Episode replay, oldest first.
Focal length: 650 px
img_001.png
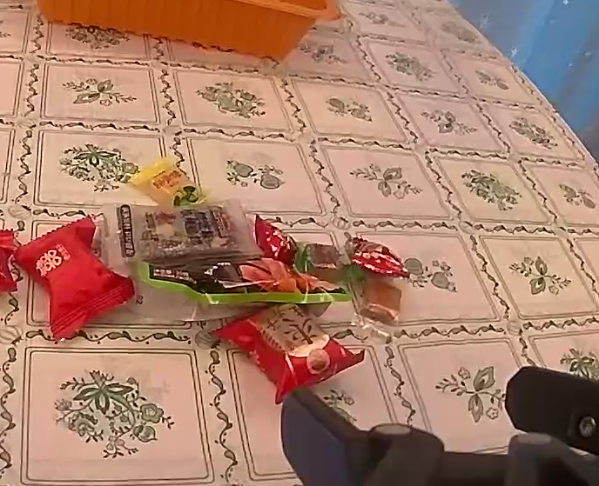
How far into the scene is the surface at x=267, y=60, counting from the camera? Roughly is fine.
~0.55m
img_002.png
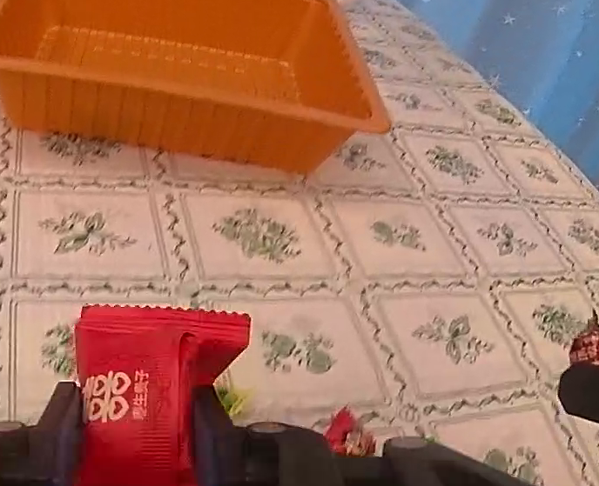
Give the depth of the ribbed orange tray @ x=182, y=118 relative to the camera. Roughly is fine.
~0.40m
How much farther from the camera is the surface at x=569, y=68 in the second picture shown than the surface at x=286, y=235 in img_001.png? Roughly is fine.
0.68m
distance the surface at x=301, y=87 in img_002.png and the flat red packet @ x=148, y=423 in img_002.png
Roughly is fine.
~0.44m
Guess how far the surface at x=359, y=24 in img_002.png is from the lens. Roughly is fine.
~0.72m
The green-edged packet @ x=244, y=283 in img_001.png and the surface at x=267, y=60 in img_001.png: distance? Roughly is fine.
~0.29m
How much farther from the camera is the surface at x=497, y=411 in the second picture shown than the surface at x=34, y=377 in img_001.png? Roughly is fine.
0.06m
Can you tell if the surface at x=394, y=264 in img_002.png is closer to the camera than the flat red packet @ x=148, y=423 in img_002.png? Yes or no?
no
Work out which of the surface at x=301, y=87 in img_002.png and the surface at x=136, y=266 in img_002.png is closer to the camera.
the surface at x=136, y=266 in img_002.png
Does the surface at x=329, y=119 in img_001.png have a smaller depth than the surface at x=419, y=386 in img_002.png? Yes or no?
no
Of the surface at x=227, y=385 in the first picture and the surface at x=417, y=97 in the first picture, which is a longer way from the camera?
the surface at x=417, y=97 in the first picture
